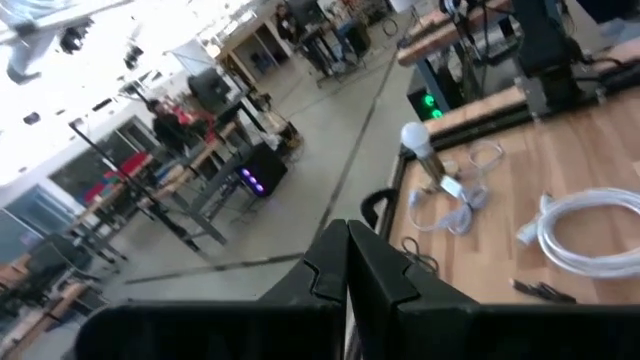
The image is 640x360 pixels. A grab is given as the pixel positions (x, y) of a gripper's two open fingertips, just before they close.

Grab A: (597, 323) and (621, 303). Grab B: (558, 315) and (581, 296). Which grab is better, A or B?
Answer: B

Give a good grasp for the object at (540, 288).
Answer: [[537, 305], [553, 284]]

